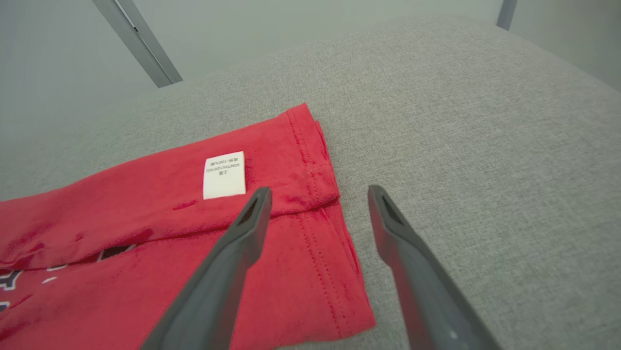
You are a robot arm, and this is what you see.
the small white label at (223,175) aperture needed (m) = 0.027
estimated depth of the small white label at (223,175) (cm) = 15.5
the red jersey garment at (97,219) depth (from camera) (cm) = 16.0
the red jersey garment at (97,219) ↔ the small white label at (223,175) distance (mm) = 96
